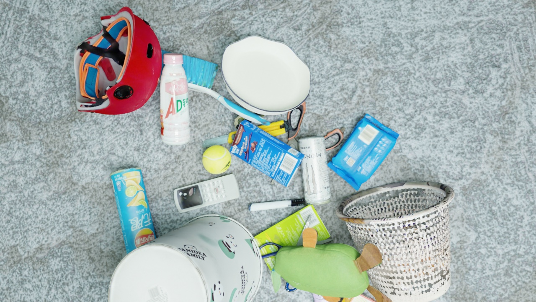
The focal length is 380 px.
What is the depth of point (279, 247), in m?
0.834
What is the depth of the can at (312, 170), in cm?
84.8
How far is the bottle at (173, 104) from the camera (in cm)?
85.0
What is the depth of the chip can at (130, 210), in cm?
86.5
